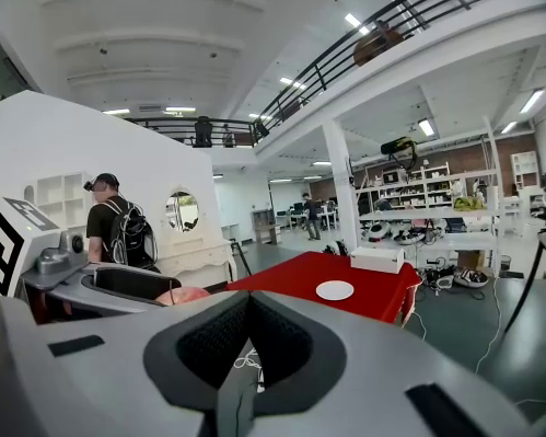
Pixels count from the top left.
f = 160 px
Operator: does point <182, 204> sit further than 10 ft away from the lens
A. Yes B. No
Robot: B.
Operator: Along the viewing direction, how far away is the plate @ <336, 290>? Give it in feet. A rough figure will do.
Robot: 2 ft
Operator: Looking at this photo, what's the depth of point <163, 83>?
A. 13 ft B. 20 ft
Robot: A.
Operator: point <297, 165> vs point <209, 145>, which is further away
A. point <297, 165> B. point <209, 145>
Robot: A.
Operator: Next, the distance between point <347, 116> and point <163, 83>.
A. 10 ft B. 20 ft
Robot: B.
